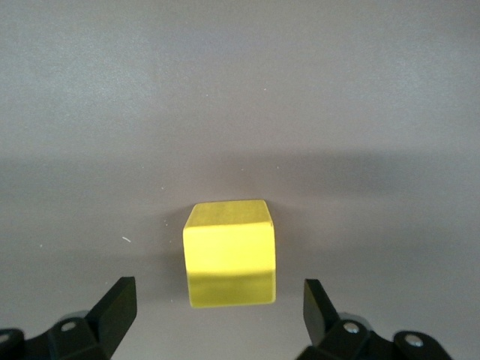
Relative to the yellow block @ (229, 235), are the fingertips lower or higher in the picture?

lower

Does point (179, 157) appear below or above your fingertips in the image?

above

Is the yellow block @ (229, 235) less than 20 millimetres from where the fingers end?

no

